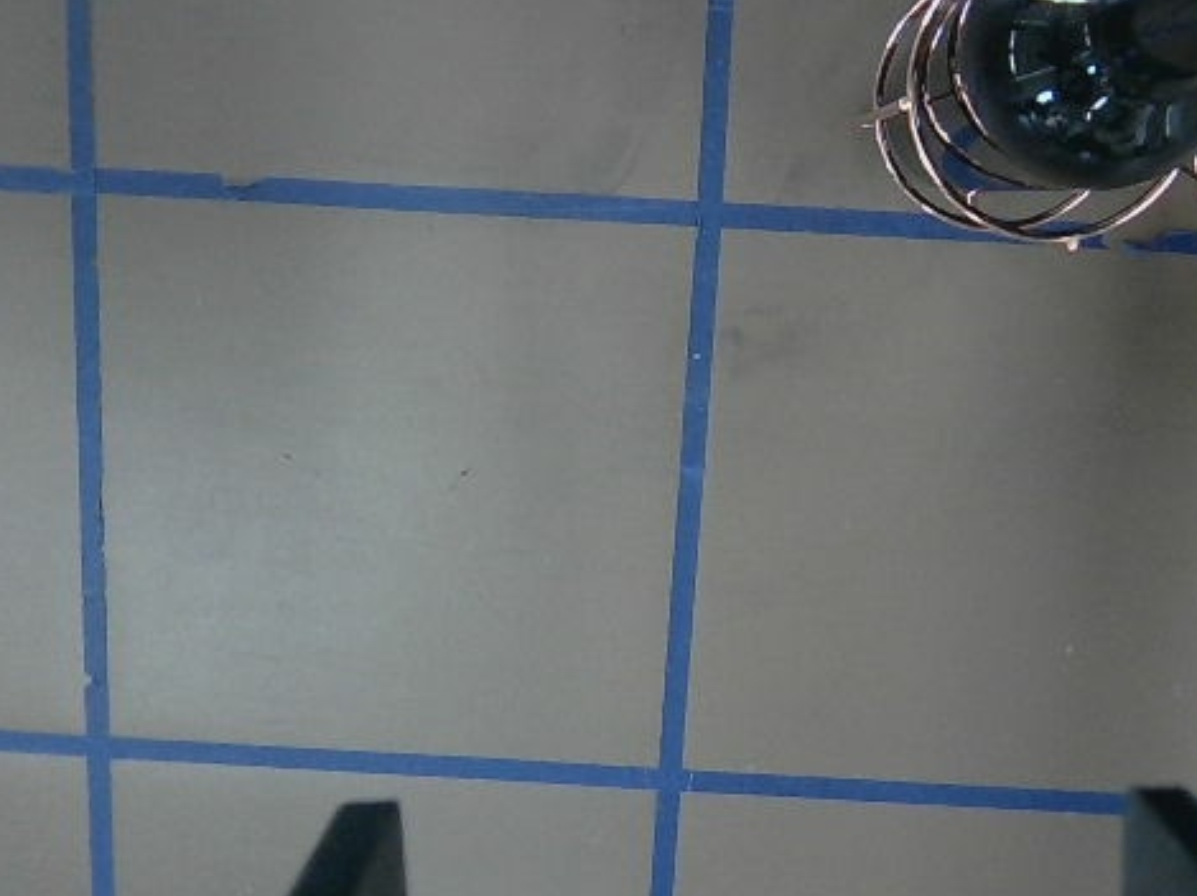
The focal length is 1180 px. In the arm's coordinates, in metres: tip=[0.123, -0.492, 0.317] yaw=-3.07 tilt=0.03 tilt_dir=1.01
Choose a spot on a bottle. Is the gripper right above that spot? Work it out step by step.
Bottle: pixel (1116, 29)
Spot straight below the gripper: (713, 440)
Offset right in the picture ≈ 0.088 m
Offset up in the picture ≈ 0.125 m
Picture right, in the arm's axes = (cos(yaw), sin(yaw)) = (cos(-3.07), sin(-3.07)) = (-0.997, -0.072)
Picture up, in the arm's axes = (-sin(yaw), cos(yaw)) = (0.072, -0.997)
Move = offset right × picture right + offset up × picture up = 0.088 × (-0.997, -0.072) + 0.125 × (0.072, -0.997) = (-0.079, -0.131) m
Target = tip + move = (0.123, -0.492) + (-0.079, -0.131) = (0.044, -0.623) m
Distance to move = √((-0.079)² + (-0.131)²) = 0.153 m
Lined up (within 0.02 m)? 0.153 ≥ 0.02, so no
